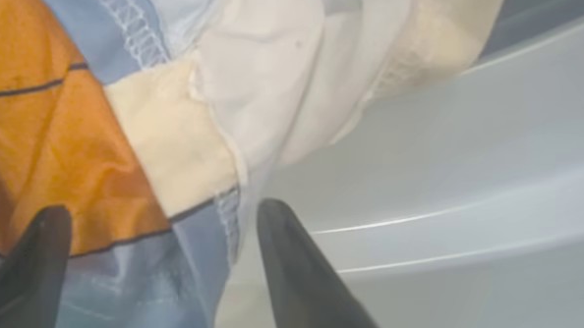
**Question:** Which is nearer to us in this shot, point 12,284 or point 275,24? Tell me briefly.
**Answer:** Should be point 12,284.

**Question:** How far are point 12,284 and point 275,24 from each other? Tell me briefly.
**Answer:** roughly 7.5 cm

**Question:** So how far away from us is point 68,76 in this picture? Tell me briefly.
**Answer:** 10.2 cm, roughly.

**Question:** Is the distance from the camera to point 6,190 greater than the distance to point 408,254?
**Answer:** nope

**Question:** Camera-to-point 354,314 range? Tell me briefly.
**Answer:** I'd say 7.9 cm.

